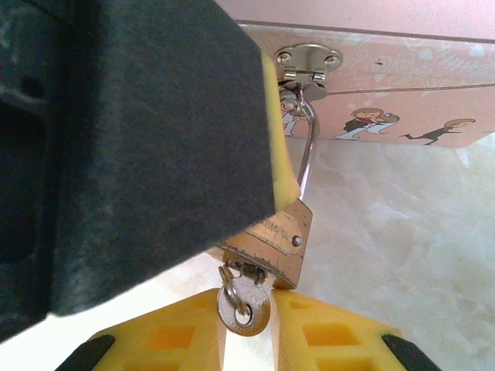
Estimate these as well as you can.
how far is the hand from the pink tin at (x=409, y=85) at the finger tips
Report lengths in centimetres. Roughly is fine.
Roughly 10 centimetres.
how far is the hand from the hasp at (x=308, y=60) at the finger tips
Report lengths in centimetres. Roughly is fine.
Roughly 8 centimetres.
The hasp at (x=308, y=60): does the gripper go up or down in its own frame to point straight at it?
Up.
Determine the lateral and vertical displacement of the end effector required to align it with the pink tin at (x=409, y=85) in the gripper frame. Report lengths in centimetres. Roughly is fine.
6 centimetres to the right; 6 centimetres up.
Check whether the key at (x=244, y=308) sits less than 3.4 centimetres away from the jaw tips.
Yes.
